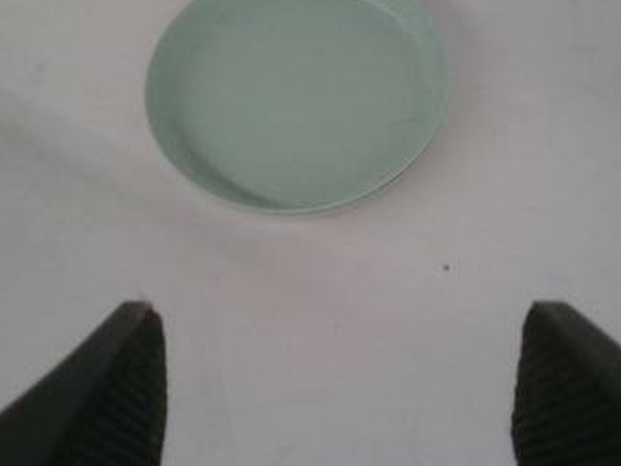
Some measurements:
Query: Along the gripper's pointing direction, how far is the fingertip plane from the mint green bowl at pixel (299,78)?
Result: 41.2 cm
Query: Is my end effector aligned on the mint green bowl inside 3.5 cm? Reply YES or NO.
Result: NO
